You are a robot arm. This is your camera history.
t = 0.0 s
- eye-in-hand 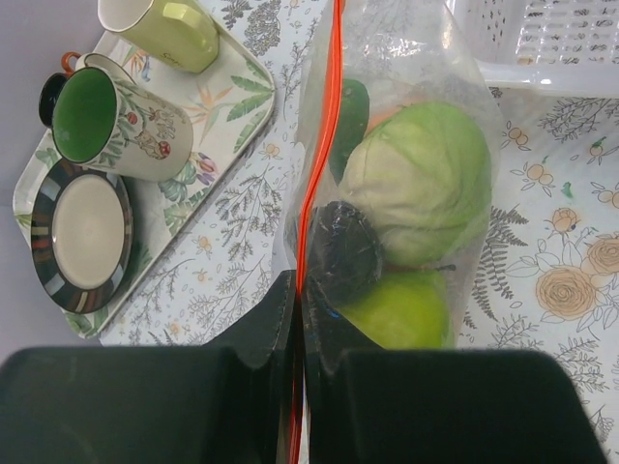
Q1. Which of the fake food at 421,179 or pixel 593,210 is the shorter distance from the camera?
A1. the fake food at 421,179

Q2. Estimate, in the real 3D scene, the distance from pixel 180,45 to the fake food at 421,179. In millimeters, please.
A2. 326 millimeters

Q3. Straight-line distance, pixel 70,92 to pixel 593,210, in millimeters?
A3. 505 millimeters

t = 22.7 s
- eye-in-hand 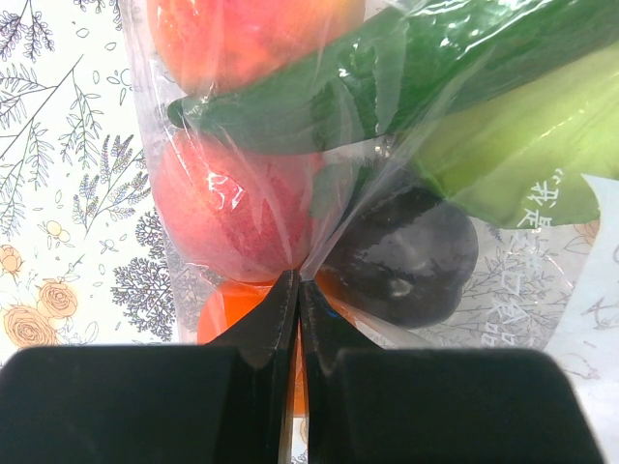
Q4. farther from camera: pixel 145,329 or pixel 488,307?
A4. pixel 145,329

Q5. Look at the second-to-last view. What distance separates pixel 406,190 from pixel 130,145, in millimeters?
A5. 308 millimeters

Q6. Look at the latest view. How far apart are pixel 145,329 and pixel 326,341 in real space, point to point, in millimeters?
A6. 204 millimeters

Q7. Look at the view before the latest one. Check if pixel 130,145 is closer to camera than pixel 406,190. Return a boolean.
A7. false

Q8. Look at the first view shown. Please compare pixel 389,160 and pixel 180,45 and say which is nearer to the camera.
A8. pixel 389,160

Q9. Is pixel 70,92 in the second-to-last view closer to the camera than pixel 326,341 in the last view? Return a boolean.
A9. false

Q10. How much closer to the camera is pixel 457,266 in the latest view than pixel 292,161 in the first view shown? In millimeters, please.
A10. 213 millimeters

